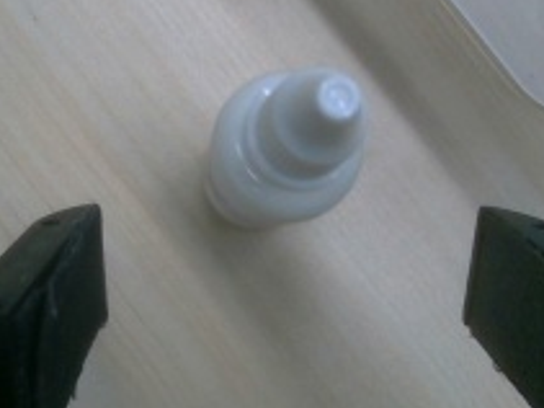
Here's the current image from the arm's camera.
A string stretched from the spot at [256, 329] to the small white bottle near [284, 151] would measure 7.0 cm.
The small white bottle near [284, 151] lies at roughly 10.6 cm from the camera.
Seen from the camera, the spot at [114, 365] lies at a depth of 15.2 cm.
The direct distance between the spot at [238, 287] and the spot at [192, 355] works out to 2.3 cm.
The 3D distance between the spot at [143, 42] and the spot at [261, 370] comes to 10.0 cm.
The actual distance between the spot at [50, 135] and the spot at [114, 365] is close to 6.6 cm.
